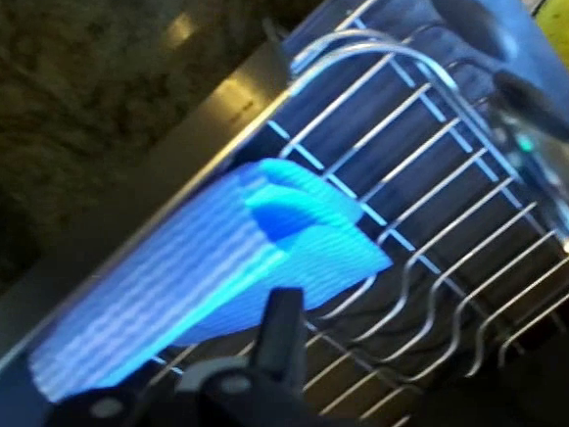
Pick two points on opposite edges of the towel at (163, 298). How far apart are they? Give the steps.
Actual size: about 18.9 cm
Opposite edges: (30, 370), (350, 198)
Size in the image = sqrt((350 - 30)^2 + (370 - 198)^2) = 363 px
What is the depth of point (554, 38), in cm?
52.9
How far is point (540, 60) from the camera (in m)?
0.447
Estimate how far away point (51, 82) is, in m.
0.413
